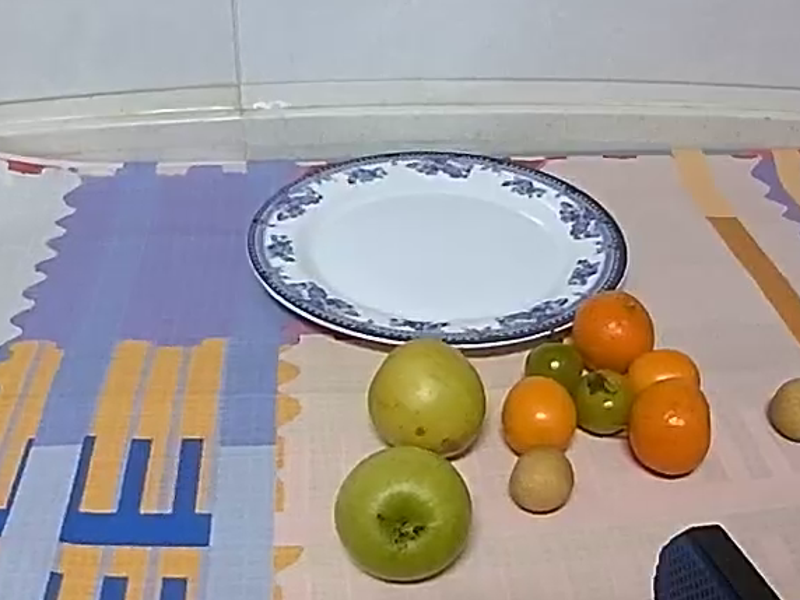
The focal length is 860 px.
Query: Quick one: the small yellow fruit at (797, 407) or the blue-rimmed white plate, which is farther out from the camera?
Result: the blue-rimmed white plate
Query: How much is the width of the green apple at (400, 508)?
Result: 4.8 cm
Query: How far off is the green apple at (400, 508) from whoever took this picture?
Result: 29.2 cm
